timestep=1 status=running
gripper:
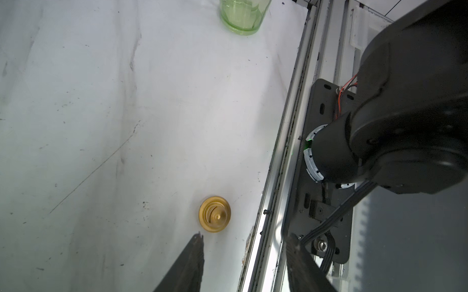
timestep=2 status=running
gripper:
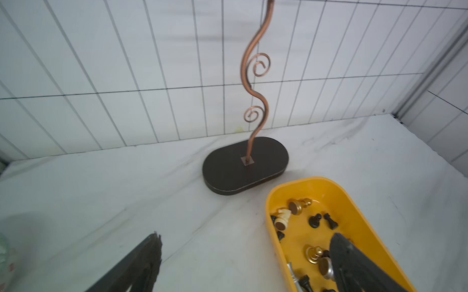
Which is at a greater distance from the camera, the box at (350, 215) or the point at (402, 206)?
the point at (402, 206)
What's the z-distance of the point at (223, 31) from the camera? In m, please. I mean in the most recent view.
0.340 metres
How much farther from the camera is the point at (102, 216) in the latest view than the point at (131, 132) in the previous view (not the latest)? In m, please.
0.155 metres
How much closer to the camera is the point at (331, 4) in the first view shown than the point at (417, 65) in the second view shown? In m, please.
0.238 metres
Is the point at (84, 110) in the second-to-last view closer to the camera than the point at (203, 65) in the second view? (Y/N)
Y
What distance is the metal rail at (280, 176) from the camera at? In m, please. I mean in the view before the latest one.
0.182 metres
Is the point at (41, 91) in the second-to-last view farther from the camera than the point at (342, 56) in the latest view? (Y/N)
N
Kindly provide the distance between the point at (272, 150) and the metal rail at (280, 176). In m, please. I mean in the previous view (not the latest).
0.028 metres
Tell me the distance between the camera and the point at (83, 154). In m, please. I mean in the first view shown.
0.156 metres
